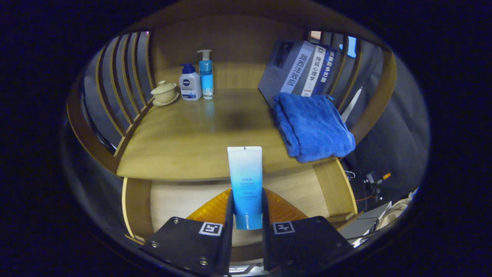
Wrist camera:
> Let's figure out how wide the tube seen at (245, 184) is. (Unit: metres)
about 0.03 m
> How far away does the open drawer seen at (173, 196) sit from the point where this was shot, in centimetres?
about 26 cm
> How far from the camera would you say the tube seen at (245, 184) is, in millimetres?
about 129 mm
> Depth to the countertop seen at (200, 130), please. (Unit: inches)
about 10 in
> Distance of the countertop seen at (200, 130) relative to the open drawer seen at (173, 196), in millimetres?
about 211 mm
